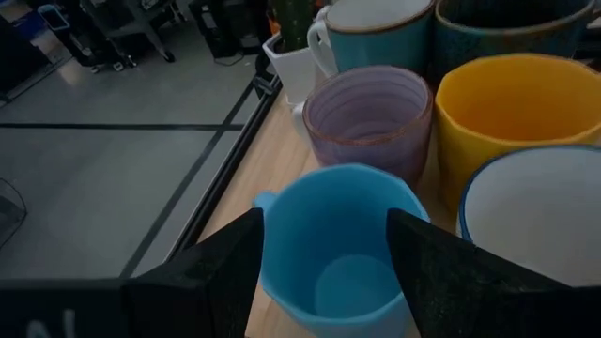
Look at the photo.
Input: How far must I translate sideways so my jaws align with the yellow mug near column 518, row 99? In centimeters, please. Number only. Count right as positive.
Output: +14.2
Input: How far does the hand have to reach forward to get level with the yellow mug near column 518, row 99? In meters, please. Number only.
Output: 0.121
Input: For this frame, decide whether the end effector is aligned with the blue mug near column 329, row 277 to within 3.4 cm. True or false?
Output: False.
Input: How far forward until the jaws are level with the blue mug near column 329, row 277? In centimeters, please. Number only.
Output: 7.6
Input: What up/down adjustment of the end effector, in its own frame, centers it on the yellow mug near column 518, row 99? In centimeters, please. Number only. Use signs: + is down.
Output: -3.0
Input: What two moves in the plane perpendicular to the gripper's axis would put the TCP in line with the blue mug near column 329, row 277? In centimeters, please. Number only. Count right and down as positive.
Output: (+0.8, +8.5)
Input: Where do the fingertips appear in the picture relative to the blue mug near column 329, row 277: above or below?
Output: Above.
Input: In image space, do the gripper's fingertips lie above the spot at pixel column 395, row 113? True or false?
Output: False.
